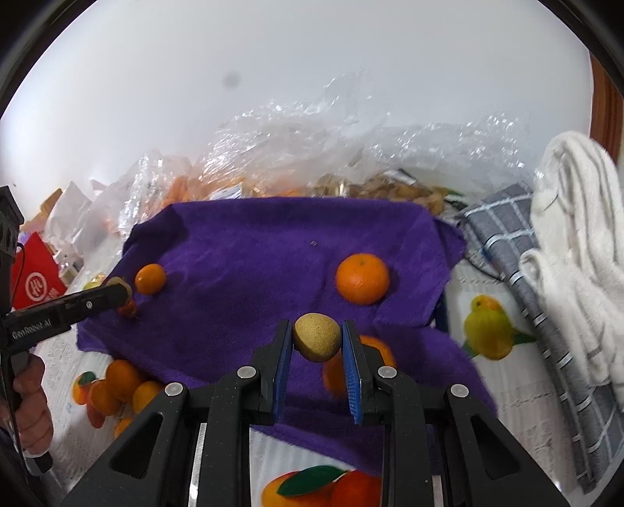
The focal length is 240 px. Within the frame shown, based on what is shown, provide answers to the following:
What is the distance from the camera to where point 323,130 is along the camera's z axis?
254mm

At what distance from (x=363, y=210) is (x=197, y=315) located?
186 millimetres

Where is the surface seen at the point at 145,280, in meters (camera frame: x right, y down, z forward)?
(-0.174, 0.015, 0.199)

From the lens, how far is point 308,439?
0.105 m

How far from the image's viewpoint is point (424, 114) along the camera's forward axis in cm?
25.7

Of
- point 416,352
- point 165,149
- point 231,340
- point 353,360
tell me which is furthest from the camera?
point 165,149

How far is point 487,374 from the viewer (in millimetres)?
128

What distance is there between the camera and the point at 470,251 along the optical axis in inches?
8.46

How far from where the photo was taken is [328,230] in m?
0.247

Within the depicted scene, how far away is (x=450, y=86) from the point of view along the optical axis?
0.219m

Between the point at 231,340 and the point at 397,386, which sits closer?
the point at 397,386

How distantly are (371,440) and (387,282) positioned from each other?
11.1cm

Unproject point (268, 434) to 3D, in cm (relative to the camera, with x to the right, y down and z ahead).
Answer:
(-3.0, 10.4, 12.0)

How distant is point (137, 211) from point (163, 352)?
249 mm

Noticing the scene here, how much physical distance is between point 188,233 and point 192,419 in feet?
0.903

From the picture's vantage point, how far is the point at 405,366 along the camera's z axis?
0.139m

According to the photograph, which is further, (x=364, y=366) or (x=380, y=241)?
(x=380, y=241)
